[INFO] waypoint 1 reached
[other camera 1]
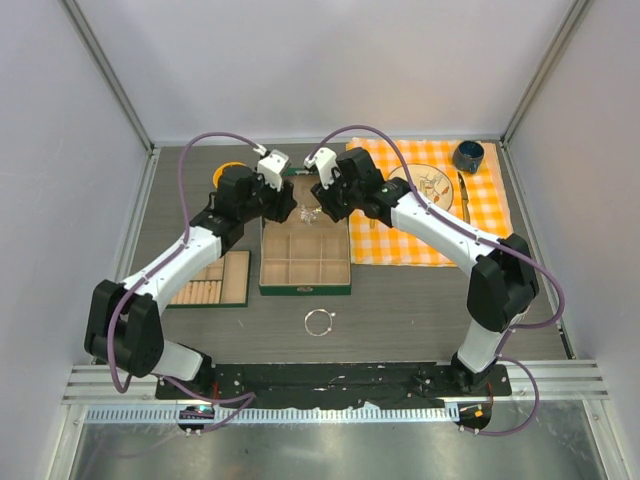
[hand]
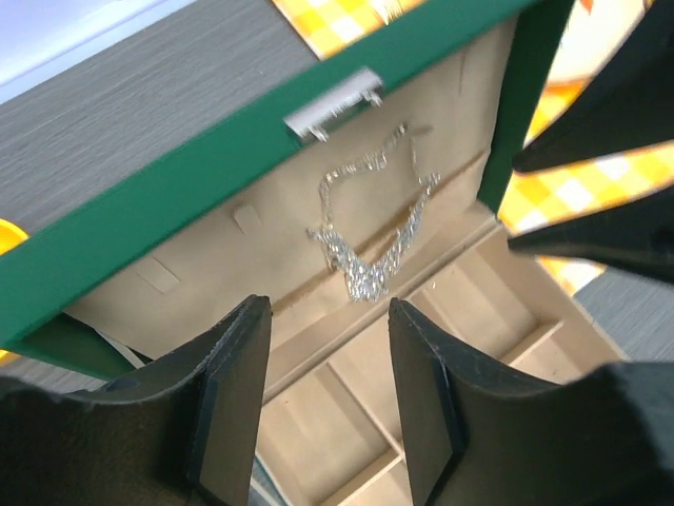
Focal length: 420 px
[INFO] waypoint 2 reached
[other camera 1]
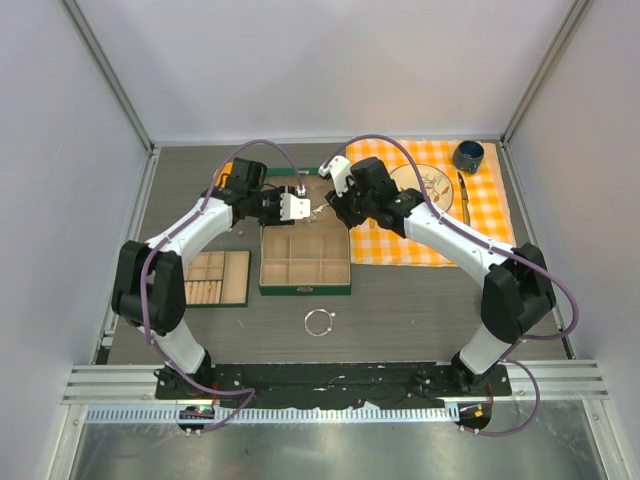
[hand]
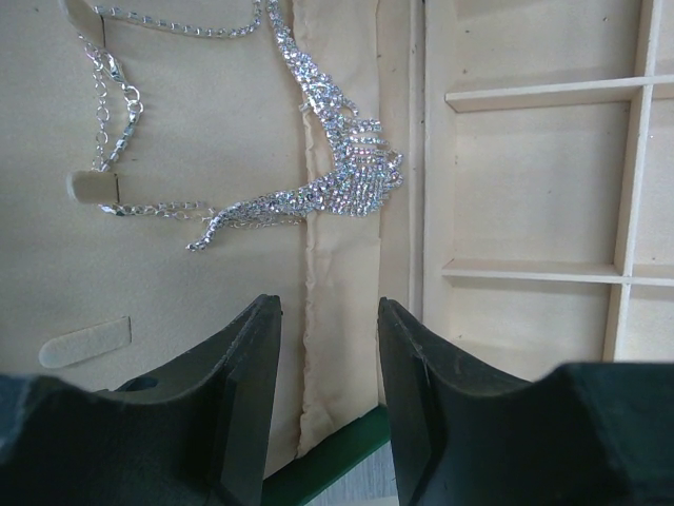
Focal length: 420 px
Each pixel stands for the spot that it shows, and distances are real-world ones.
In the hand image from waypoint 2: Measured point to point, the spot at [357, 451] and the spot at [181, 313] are 101 mm apart.
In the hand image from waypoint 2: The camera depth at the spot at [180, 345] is 130 mm.
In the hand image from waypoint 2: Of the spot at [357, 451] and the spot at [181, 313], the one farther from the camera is the spot at [357, 451].
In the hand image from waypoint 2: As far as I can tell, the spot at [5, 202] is 93 mm from the camera.
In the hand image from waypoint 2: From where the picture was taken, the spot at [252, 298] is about 149 mm away.
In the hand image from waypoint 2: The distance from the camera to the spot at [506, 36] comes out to 206 mm.
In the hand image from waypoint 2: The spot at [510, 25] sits 205 mm from the camera.
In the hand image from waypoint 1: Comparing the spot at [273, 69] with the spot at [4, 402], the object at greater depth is the spot at [273, 69].
